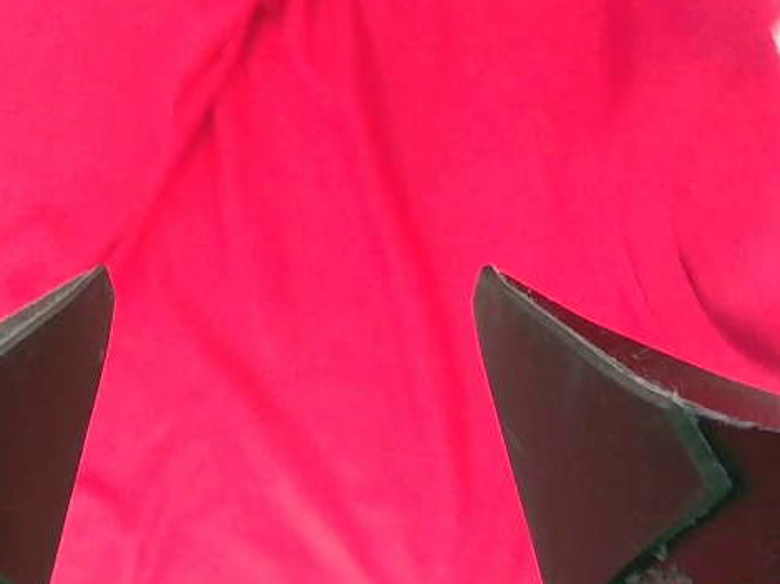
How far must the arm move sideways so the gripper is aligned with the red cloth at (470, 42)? My estimate is 2.7 inches right.
